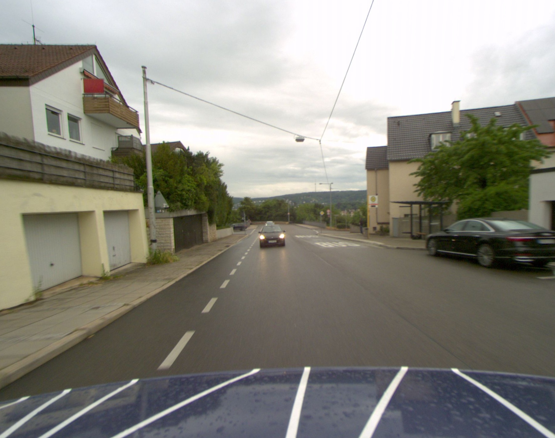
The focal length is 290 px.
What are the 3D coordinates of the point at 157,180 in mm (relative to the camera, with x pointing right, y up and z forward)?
(-5930, 1916, 15310)

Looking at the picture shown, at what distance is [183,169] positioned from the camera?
16.4m

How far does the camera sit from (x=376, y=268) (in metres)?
9.07

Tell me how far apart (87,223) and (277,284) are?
20.1ft

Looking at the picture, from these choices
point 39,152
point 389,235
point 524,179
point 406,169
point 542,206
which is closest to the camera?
point 39,152

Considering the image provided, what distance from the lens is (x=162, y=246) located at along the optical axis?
632 inches

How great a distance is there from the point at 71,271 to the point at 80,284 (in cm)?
46

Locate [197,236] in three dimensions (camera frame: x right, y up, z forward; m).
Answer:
(-6.08, -1.37, 23.50)

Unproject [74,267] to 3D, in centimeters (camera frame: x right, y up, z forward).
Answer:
(-585, -143, 914)

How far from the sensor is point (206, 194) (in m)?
24.6

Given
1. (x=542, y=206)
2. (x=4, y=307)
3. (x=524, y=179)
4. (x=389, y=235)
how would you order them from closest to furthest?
(x=4, y=307), (x=542, y=206), (x=524, y=179), (x=389, y=235)

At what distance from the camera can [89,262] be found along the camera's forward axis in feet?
30.9

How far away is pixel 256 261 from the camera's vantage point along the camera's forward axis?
41.9 ft

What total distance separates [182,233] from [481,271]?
55.5ft

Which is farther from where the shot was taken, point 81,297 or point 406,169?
point 406,169

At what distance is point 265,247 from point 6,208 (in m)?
14.0

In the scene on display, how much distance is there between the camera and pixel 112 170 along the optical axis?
11187 millimetres

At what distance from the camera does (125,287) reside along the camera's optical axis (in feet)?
28.8

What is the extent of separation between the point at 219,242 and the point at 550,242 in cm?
2273

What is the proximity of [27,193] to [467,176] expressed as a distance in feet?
61.5

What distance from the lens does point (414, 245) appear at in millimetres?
14538

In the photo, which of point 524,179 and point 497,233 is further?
point 524,179

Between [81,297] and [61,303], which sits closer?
[61,303]
